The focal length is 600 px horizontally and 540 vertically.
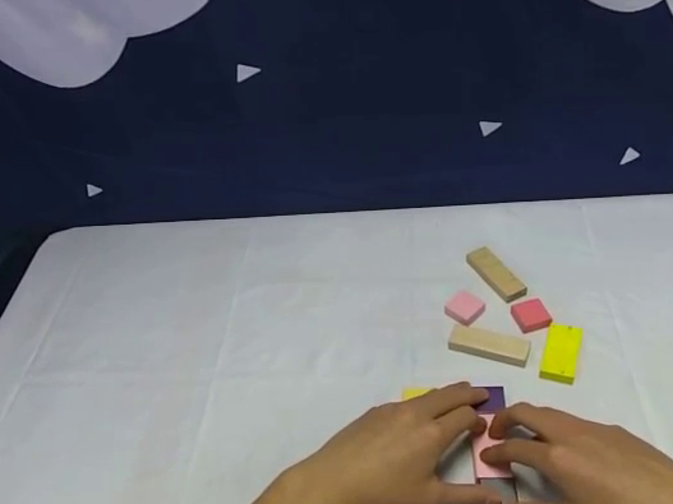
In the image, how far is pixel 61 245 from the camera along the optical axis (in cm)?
77.3

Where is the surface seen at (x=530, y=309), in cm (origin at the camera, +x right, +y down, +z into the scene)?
(19.6, 6.5, 59.2)

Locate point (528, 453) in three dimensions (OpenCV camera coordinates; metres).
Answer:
(0.141, 0.164, 0.430)

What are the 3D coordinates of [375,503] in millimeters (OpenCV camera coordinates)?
(28, 199, 424)

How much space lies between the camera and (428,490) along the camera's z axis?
17.13 inches

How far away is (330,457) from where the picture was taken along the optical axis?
43.0 cm

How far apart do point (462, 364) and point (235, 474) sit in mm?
233

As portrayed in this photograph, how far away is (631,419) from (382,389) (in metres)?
0.22

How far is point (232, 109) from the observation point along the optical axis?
25.07 inches

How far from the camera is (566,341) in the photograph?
0.56m

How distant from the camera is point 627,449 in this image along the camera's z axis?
40.2 cm

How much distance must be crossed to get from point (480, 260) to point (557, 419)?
244mm

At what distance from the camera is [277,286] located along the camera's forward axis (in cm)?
67.7

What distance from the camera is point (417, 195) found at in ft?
2.42

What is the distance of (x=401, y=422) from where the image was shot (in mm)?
449

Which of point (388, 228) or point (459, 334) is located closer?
point (459, 334)

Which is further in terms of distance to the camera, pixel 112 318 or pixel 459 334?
pixel 112 318

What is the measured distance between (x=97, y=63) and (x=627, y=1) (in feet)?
1.59

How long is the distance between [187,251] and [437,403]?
401mm

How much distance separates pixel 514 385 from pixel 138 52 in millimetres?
492
